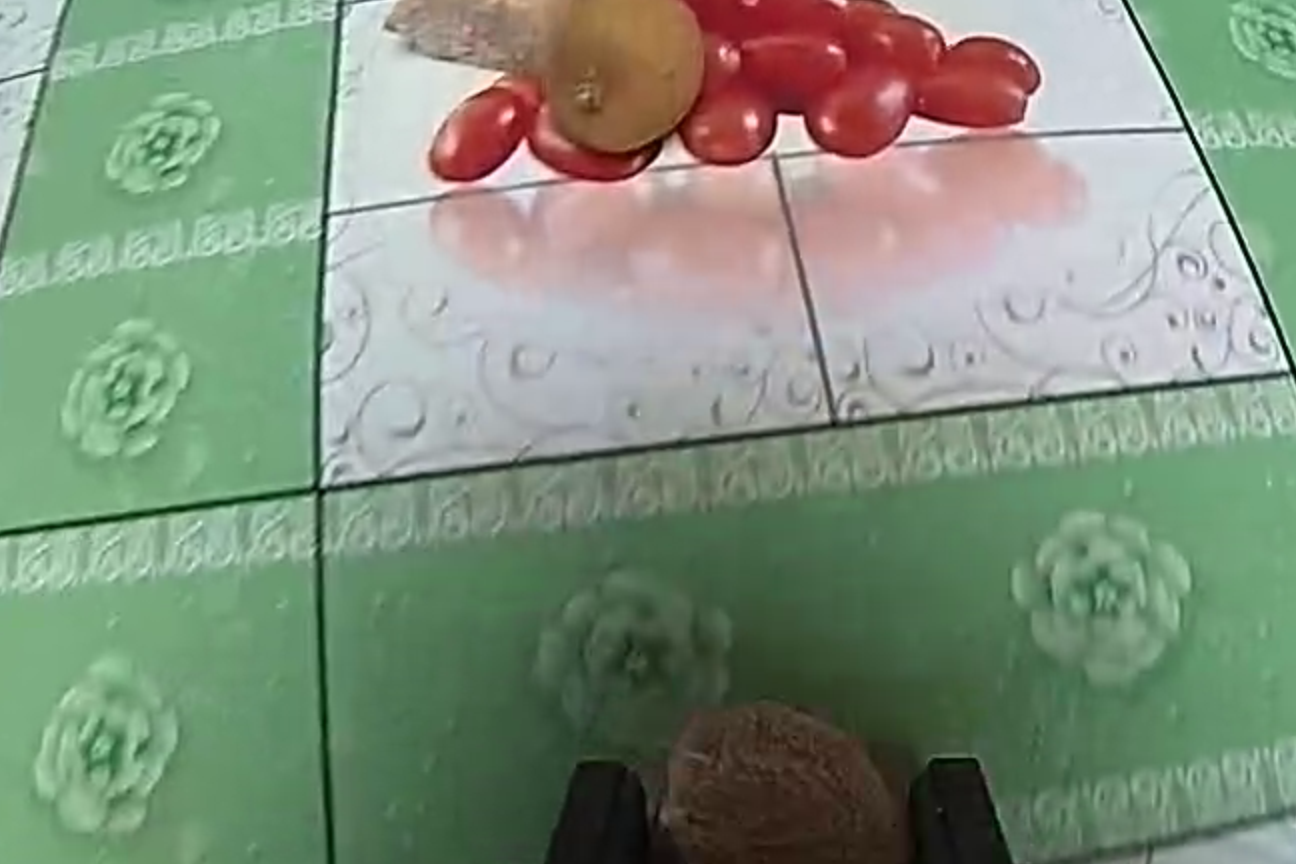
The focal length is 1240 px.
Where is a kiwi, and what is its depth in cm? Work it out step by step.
Location: (627, 57)
Opposite edges: (543, 67), (705, 67)
Apparent size = 705 − 543 = 162 px
Actual size ≈ 2.3 cm
Depth = focal length × actual size / apparent size = 1240 × 2.3 / 162 = 17.6 cm
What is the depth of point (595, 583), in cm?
14.8
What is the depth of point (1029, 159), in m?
0.181
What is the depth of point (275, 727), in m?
0.137
